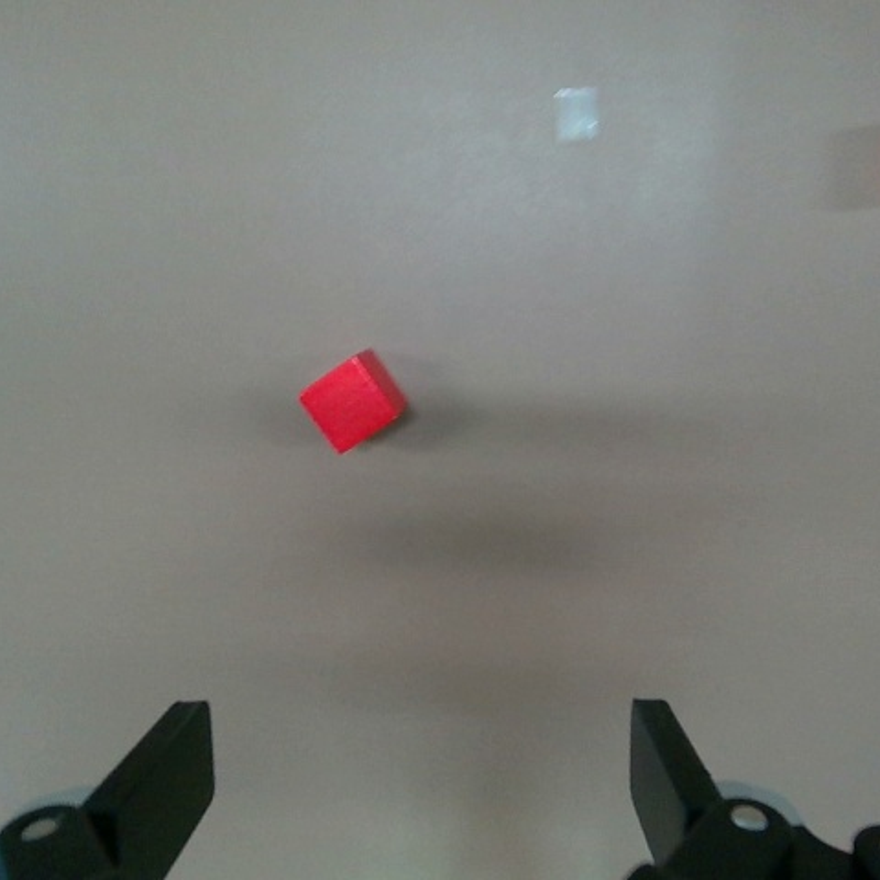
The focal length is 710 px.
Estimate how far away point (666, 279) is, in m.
0.481
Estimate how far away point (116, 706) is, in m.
0.588
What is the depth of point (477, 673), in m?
0.562
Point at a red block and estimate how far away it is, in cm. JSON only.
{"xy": [358, 398], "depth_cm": 45.9}
